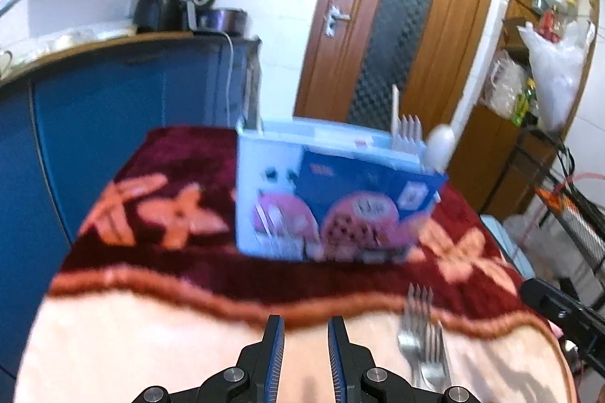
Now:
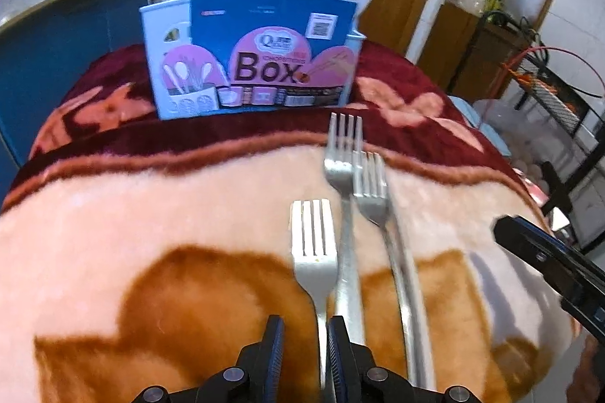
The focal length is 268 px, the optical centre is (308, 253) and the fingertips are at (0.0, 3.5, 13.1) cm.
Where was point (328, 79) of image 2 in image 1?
[402, 238]
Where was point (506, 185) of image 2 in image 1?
[533, 326]
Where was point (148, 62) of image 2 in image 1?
[237, 191]
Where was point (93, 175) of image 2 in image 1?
[173, 306]
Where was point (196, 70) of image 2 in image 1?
[289, 218]
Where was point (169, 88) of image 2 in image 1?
[257, 227]
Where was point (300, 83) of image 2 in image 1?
[380, 244]
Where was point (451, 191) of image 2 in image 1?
[490, 347]
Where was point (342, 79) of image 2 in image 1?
[414, 238]
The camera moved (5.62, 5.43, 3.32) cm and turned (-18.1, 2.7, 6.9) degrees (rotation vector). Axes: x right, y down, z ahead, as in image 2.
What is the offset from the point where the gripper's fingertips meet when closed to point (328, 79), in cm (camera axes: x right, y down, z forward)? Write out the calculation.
In image 1: (402, 238)
Lens distortion: too large to triangulate
Depth: about 19.9 cm
Right of the camera: about 1.7 cm
Down from the camera: about -15.3 cm
Offset = (right, down, depth) - fingertips = (1.7, -15.3, 19.9) - (0.0, 3.5, 13.1) = (1.7, -18.8, 6.8) cm
Between the fingers? no
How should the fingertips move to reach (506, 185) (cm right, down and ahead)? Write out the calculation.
In image 1: (533, 326)
Lens distortion: too large to triangulate
Depth: about 23.0 cm
Right of the camera: about 22.1 cm
Down from the camera: about -7.6 cm
Offset = (right, down, depth) - fingertips = (22.1, -7.6, 23.0) - (0.0, 3.5, 13.1) = (22.1, -11.1, 9.9) cm
Between the fingers? no
